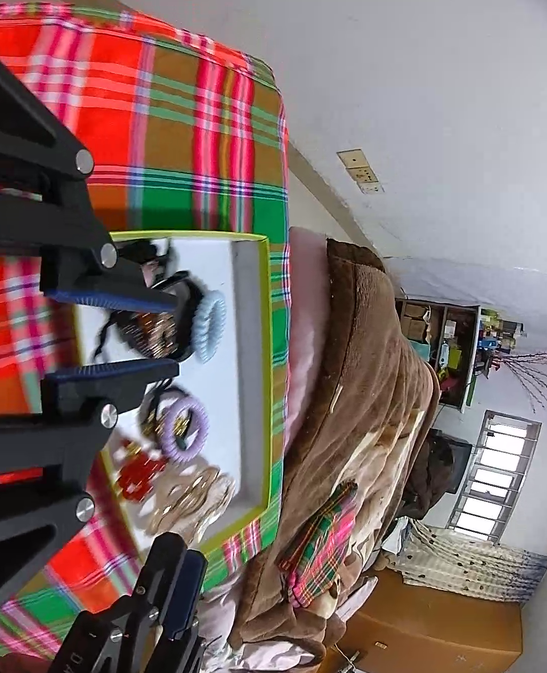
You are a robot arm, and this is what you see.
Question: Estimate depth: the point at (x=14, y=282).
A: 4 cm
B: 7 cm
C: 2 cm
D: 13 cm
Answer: D: 13 cm

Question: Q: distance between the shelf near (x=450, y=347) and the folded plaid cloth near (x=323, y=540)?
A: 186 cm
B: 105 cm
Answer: A: 186 cm

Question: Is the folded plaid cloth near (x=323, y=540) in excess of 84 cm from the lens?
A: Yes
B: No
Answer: B: No

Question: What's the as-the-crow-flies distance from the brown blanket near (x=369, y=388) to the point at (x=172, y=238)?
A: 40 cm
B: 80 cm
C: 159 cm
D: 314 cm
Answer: A: 40 cm

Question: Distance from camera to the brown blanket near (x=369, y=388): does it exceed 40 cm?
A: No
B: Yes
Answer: B: Yes

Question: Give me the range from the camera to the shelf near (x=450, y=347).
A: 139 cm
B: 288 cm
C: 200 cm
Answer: C: 200 cm

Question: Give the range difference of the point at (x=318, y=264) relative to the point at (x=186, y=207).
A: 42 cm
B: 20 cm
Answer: B: 20 cm

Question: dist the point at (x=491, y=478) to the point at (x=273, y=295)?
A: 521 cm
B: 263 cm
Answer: B: 263 cm

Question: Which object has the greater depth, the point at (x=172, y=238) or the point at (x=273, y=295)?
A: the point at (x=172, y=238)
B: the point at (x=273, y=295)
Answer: B: the point at (x=273, y=295)

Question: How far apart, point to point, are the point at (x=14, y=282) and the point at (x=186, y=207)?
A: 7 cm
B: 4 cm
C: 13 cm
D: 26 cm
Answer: C: 13 cm

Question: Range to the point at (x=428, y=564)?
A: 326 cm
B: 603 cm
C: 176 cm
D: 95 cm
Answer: C: 176 cm

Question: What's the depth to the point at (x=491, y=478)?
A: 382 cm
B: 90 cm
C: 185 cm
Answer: C: 185 cm

